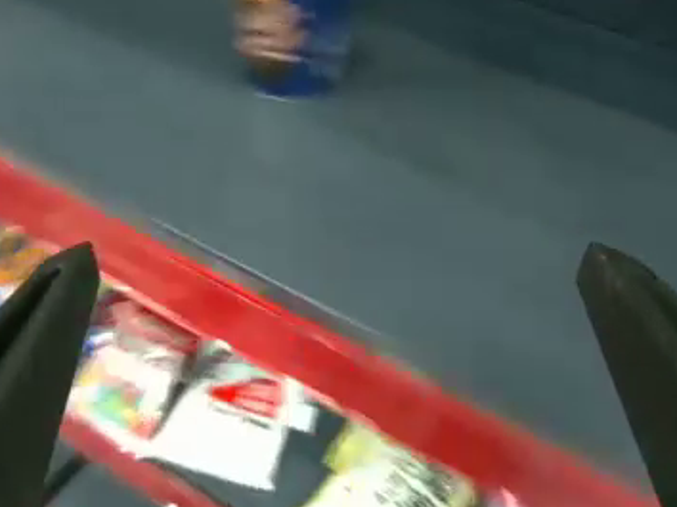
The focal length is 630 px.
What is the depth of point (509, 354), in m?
0.319
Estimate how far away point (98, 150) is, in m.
0.395
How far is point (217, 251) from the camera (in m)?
0.346
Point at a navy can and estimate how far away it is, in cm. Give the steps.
Position in the image: (289, 20)
Edge pixels: (235, 21), (348, 18)
Size in pixels = √((348 - 235)² + (21 - 18)²) = 113 px
Actual size ≈ 7.4 cm
Distance from the camera = focal length × actual size / size in pixels = 630 × 7.4 / 113 = 41.3 cm
